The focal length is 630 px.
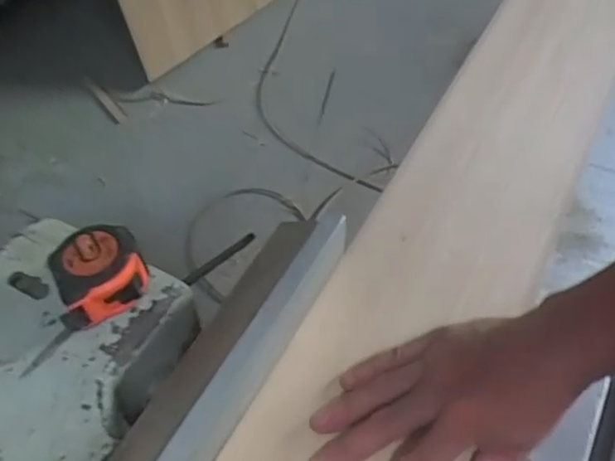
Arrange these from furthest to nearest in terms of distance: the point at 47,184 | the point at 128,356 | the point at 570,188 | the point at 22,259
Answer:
the point at 47,184 → the point at 570,188 → the point at 22,259 → the point at 128,356

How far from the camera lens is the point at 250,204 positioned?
185.1 centimetres

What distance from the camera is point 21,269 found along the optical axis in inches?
19.70

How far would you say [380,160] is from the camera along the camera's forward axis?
1.982 m

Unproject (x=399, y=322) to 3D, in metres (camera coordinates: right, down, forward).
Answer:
(0.074, 0.074, 0.502)

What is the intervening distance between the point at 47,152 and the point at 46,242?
1.790 meters

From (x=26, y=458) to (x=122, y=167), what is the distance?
1827 mm

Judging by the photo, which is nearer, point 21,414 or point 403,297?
point 21,414

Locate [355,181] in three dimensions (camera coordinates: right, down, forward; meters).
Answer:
(0.146, -0.151, 1.915)

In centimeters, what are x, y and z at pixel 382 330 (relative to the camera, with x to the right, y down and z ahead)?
(6.0, 7.9, 49.7)

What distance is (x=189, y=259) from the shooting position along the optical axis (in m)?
1.929

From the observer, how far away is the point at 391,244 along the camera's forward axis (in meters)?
0.520

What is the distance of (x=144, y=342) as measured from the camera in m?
0.469

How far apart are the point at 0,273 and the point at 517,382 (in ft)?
1.305

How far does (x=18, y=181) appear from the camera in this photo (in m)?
2.072

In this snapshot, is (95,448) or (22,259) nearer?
(95,448)

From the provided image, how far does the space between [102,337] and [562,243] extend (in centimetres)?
40.1

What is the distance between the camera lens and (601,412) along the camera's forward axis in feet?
1.540

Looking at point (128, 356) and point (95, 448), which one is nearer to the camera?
point (95, 448)

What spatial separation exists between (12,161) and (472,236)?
6.403 ft

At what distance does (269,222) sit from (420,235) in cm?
135.3

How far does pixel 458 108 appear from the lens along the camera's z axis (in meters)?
0.624

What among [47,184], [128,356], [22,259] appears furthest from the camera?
[47,184]
